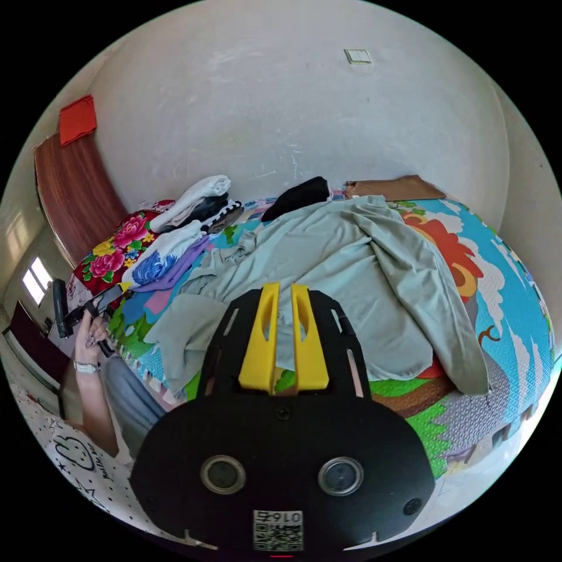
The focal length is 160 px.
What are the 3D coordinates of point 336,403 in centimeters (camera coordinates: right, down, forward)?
(1.9, 4.1, 4.7)

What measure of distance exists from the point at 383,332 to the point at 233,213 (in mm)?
1093

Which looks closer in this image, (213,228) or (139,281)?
(139,281)

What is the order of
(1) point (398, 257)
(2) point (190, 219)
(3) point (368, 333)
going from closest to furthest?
(3) point (368, 333), (1) point (398, 257), (2) point (190, 219)

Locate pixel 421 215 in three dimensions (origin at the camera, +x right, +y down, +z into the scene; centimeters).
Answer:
(51.9, -26.4, 45.4)

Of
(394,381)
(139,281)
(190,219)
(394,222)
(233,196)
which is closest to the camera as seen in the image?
(394,381)

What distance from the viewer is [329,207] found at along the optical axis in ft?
2.144

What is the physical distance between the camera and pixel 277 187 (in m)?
1.065

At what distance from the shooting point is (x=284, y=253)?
0.537 metres

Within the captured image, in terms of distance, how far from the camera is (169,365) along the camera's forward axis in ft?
1.059

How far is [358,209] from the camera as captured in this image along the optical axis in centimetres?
59.2

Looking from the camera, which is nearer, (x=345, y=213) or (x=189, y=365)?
(x=189, y=365)

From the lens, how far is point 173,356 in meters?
0.335

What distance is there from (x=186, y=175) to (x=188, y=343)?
4.595ft

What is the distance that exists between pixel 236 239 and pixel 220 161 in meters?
0.753

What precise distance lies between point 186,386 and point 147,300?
589 mm

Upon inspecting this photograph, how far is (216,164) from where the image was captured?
985 millimetres

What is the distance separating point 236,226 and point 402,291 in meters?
0.882

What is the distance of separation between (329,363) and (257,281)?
0.415m

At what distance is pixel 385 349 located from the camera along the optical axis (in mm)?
242

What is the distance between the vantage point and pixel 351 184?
90.7cm

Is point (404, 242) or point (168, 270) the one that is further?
point (168, 270)

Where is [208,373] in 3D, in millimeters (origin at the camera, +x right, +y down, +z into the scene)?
(-32, 37, 61)
